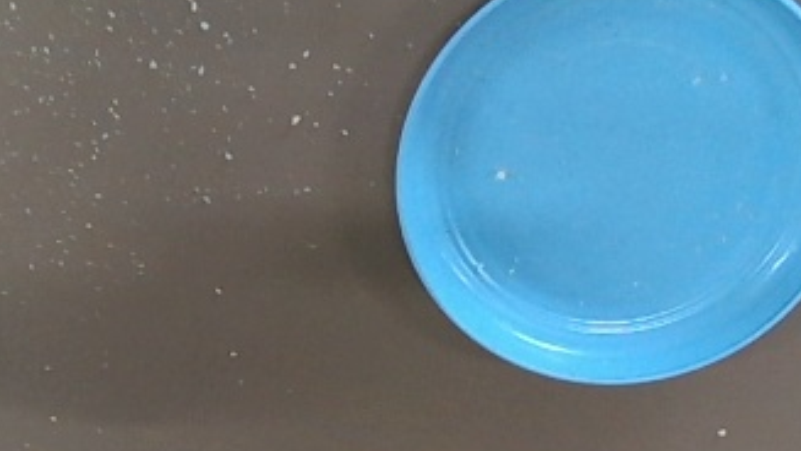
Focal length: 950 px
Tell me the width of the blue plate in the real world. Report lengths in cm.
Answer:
about 19.5cm
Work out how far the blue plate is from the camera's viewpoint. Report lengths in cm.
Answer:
about 42.3cm
